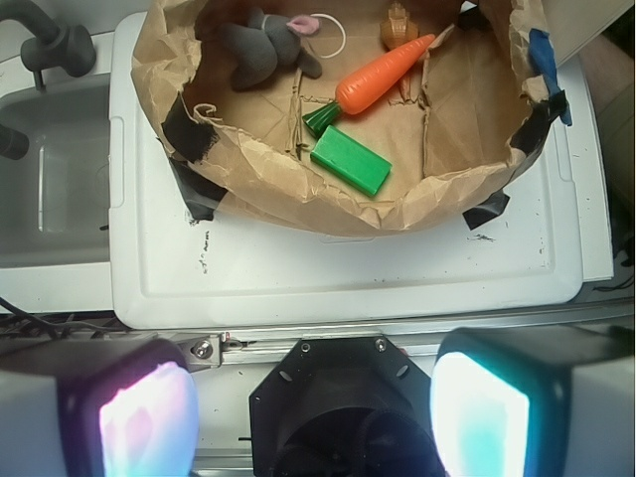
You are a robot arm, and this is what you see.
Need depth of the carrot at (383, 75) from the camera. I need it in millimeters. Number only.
261

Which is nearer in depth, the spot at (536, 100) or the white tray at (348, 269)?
spot at (536, 100)

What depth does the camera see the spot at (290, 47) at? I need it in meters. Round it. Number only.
0.26

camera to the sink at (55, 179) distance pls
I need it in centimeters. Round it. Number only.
33

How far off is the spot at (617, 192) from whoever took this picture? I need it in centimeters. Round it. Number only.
28

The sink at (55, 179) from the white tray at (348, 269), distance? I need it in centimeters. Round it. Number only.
32

